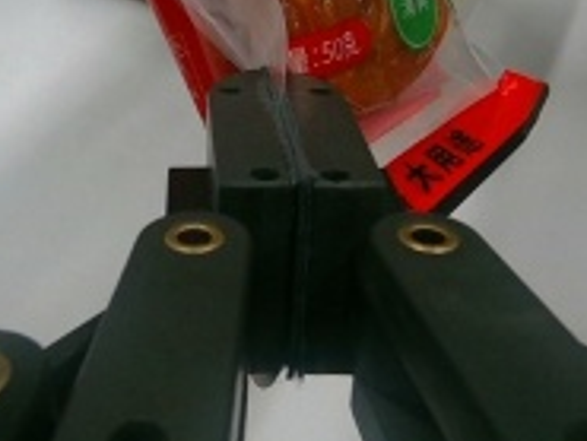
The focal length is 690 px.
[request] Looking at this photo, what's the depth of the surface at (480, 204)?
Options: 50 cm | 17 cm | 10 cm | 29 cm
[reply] 29 cm
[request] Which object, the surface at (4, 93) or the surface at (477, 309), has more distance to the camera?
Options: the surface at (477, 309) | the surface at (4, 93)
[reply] the surface at (4, 93)
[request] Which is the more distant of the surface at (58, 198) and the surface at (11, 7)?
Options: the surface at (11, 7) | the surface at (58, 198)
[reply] the surface at (11, 7)
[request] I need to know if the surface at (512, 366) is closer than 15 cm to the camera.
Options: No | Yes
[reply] Yes
